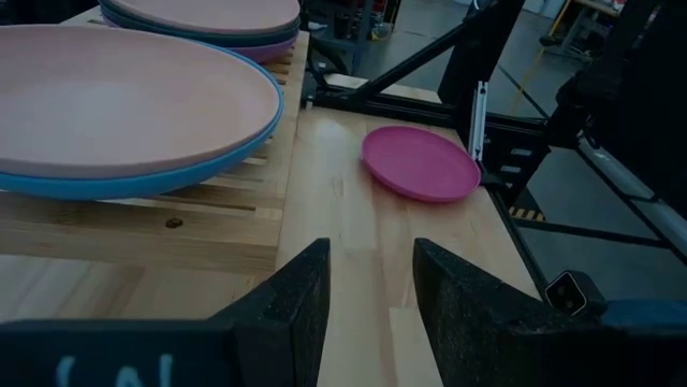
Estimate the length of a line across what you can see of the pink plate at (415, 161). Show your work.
Actual size ~ 19.8 cm
Edges: (363, 142), (475, 187)
Apparent size = sqrt((475 - 363)**2 + (187 - 142)**2) = 121 px
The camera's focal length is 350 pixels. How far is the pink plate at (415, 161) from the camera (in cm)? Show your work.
Distance = focal length * actual size / apparent size = 350 * 19.8 / 121 = 57.3 cm
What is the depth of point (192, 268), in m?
0.19
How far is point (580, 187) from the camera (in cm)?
246.8
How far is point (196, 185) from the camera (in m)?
0.21
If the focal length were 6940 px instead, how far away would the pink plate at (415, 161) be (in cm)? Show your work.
Distance = focal length * actual size / apparent size = 6940 * 19.8 / 121 = 1135.6 cm
